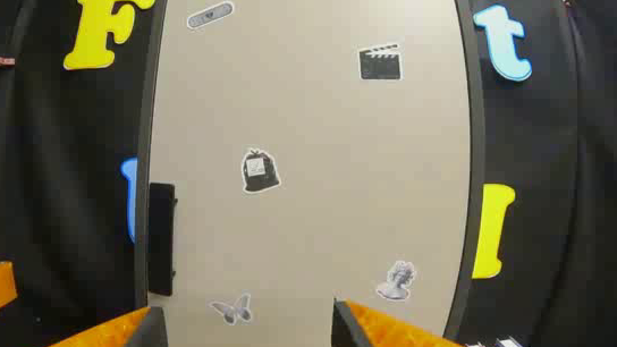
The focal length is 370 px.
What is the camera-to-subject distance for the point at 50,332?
32.47 inches

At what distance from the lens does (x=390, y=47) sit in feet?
1.149

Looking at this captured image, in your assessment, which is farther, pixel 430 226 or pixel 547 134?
pixel 547 134

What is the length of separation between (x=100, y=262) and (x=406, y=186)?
84.4 cm

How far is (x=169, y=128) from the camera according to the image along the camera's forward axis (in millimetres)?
379

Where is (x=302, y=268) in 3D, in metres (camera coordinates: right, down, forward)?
(-0.004, 0.110, 0.361)

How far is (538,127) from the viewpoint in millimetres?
895

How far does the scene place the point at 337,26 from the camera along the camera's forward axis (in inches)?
14.08

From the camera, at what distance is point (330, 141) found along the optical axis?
35.8 cm

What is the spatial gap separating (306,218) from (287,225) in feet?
0.069

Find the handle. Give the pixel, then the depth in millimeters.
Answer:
[161, 238], 371 millimeters

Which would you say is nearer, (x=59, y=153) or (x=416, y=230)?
(x=416, y=230)

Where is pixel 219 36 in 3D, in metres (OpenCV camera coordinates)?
(-0.097, -0.175, 0.374)

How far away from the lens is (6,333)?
76.9cm

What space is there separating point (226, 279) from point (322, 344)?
13.5cm

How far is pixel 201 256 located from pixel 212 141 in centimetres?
14.4

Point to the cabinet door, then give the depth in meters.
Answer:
(310,203), 0.361 meters

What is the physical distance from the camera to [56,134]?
0.823 metres

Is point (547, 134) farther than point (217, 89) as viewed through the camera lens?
Yes
